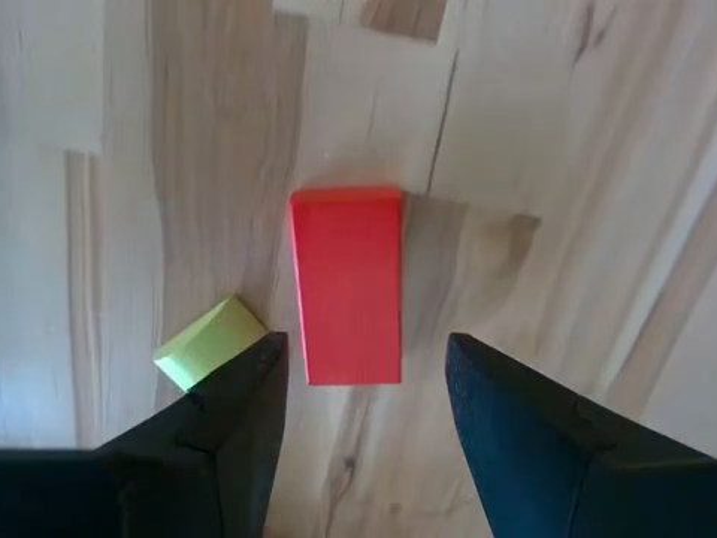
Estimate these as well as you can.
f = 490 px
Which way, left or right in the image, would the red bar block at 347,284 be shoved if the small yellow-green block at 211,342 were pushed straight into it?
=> right
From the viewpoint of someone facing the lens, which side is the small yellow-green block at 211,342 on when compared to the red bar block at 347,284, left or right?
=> right
